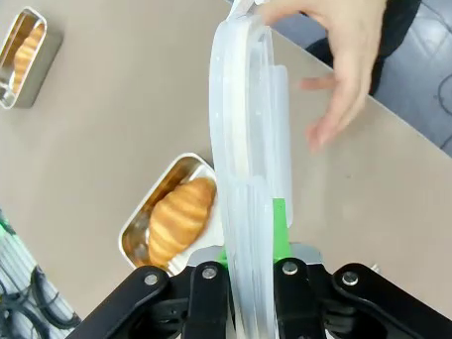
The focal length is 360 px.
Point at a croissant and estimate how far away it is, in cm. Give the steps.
Pixel: (180, 215)
Endpoints: (161, 200), (198, 237)
Size in pixels = √((198 − 161)² + (237 − 200)²) = 52 px
Physical size ≈ 6.9 cm
Distance from the camera = focal length × physical size ÷ size in pixels = 360 × 6.9 ÷ 52 = 47.8 cm
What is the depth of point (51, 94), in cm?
58.0
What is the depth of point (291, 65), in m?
0.468
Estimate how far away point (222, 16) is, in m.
0.496
